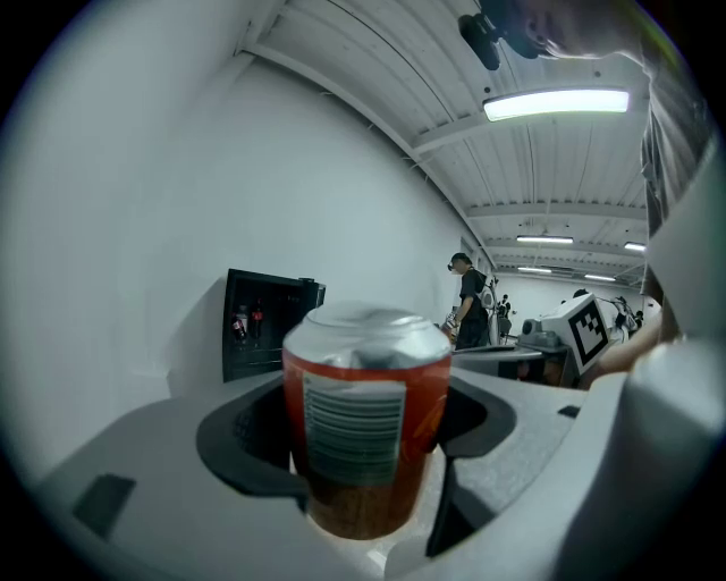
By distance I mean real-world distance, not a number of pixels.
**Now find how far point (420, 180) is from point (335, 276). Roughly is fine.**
Roughly 183cm in a straight line.

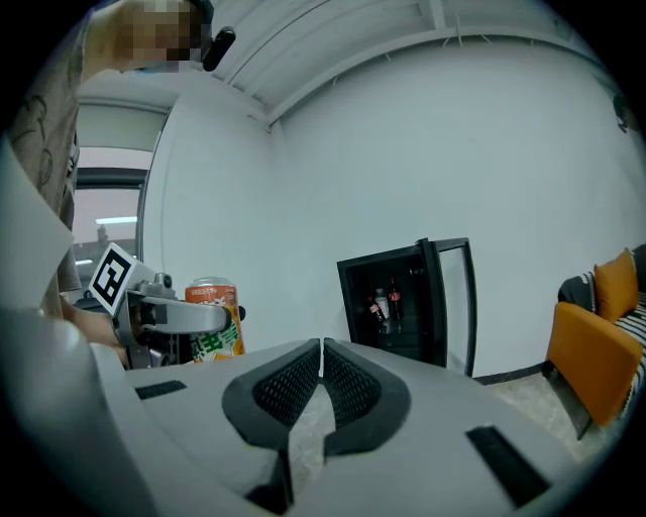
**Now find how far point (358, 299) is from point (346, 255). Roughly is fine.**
Roughly 39cm in a straight line.

